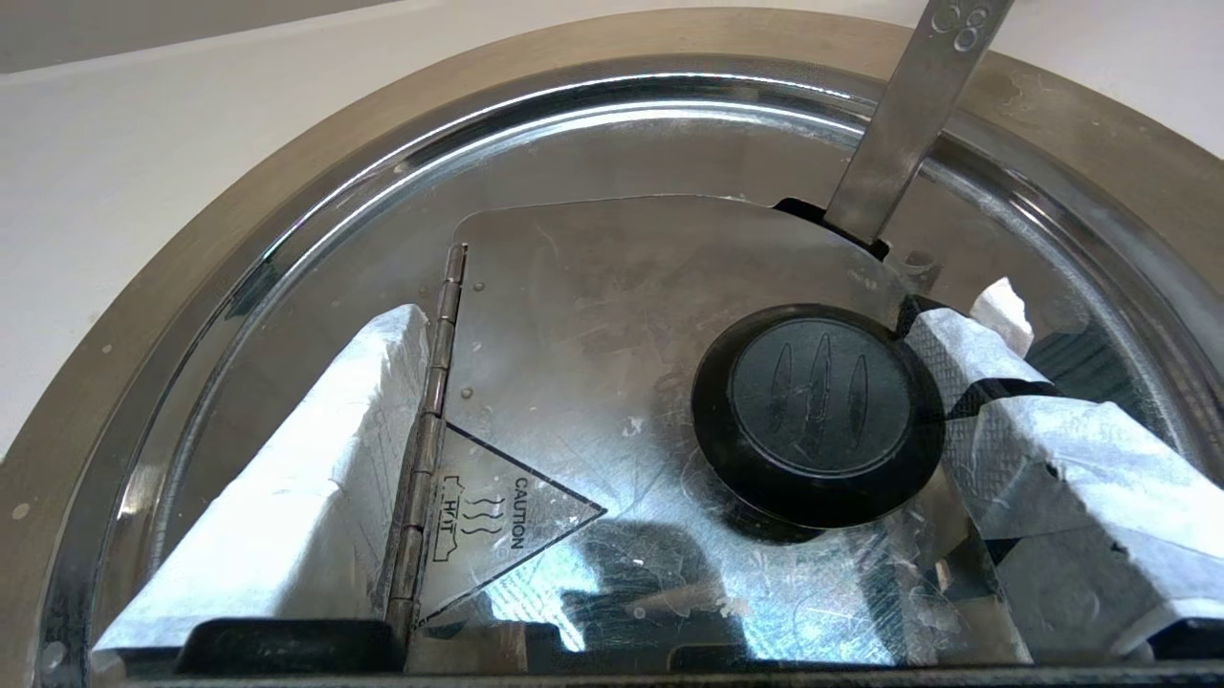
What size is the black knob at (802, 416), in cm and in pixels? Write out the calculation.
Physical size ≈ 4.1 cm
Edges: (694, 416), (942, 416)
Size in pixels = 942 - 694 = 248 px
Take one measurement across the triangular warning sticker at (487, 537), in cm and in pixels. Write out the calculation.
Physical size ≈ 2.8 cm
Edges: (450, 605), (527, 466)
Size in pixels = √((527 - 450)² + (605 - 466)²) = 159 px
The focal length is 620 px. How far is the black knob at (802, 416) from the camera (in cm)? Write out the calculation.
Depth = focal length × physical size / size in pixels = 620 × 4.1 / 248 = 10.2 cm
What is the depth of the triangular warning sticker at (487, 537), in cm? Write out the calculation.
Depth = focal length × physical size / size in pixels = 620 × 2.8 / 159 = 10.9 cm
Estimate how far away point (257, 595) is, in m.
0.06
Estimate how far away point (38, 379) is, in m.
0.17
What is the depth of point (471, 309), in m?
0.14
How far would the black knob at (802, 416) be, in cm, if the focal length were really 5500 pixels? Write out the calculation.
Depth = focal length × physical size / size in pixels = 5500 × 4.1 / 248 = 90.9 cm
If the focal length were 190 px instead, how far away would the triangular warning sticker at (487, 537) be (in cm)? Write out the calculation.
Depth = focal length × physical size / size in pixels = 190 × 2.8 / 159 = 3.3 cm
